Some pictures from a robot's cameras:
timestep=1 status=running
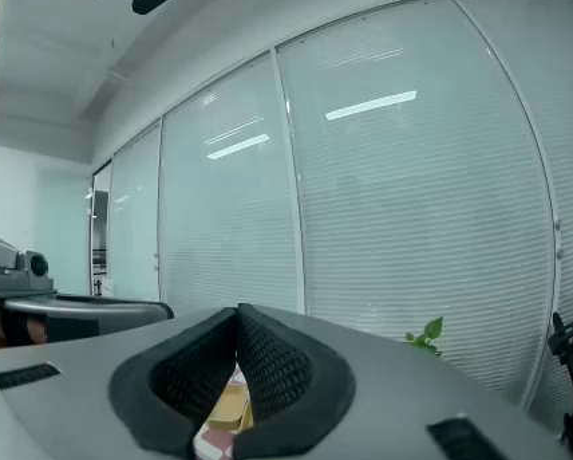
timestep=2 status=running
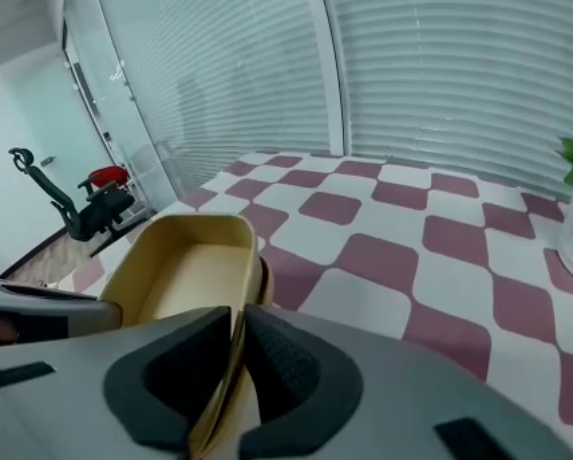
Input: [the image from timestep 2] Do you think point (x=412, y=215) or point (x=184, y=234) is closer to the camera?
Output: point (x=184, y=234)
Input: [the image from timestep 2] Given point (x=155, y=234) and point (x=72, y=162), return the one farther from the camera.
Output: point (x=72, y=162)
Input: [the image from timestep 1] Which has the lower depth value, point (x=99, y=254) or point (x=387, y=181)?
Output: point (x=387, y=181)
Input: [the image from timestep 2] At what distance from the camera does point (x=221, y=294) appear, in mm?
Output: 148
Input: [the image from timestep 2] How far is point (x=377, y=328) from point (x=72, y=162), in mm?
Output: 3111
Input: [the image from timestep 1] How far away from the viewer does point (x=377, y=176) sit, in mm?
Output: 794
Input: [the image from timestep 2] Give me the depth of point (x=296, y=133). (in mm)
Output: 495
